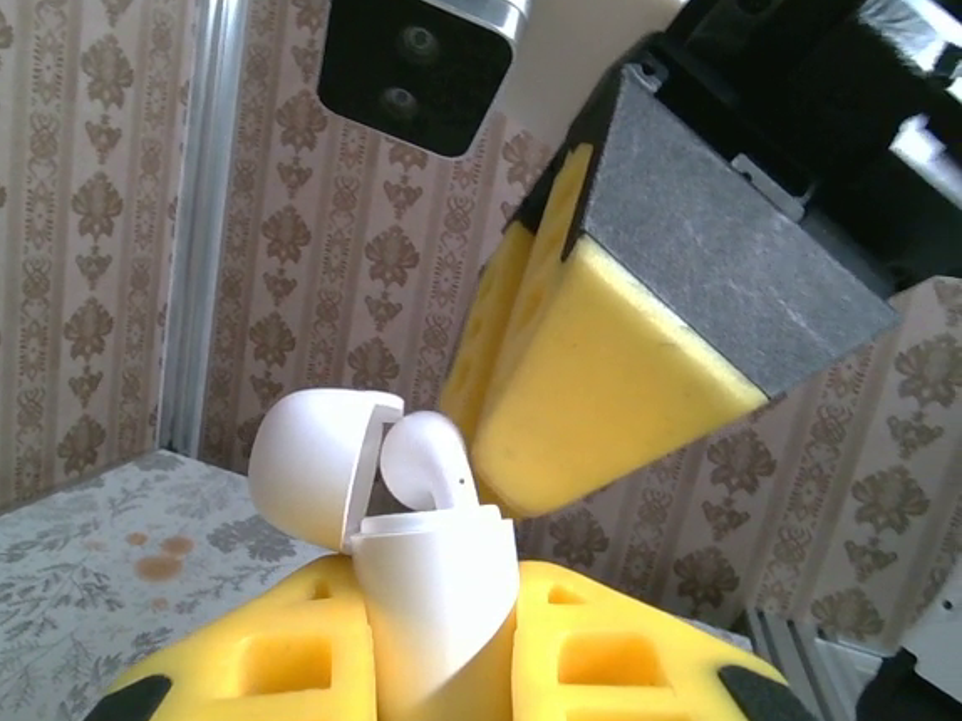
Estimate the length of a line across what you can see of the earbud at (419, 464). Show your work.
True size ≈ 1.3 cm
Endpoints: (383, 474), (466, 453)
Apparent size = √((466 - 383)² + (474 - 453)²) = 86 px
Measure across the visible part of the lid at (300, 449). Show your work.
True size ≈ 2.0 cm
Endpoints: (259, 434), (375, 477)
Apparent size = √((375 - 259)² + (477 - 434)²) = 124 px
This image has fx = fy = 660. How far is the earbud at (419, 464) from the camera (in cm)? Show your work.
Depth = focal length × true size / apparent size = 660 × 1.3 / 86 = 10.0 cm
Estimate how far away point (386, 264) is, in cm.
77.0
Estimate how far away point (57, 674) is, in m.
0.444
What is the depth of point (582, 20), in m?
0.141
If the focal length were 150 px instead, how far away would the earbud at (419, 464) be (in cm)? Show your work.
Depth = focal length × true size / apparent size = 150 × 1.3 / 86 = 2.3 cm
